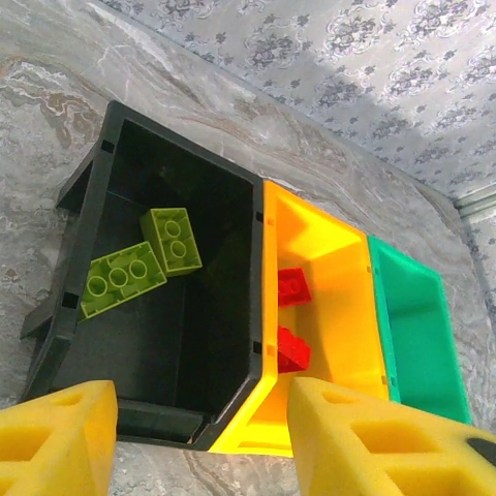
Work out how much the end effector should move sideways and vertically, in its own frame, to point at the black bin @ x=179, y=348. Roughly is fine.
Left 0.01 m; down 0.12 m.

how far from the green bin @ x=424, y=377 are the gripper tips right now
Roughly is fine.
0.37 m.

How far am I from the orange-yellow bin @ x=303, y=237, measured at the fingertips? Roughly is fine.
0.27 m.

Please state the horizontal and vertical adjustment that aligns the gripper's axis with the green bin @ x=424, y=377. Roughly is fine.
Right 0.21 m; down 0.20 m.

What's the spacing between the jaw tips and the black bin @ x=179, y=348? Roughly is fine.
0.20 m.

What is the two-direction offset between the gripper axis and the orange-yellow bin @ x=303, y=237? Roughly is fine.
Right 0.09 m; down 0.07 m.

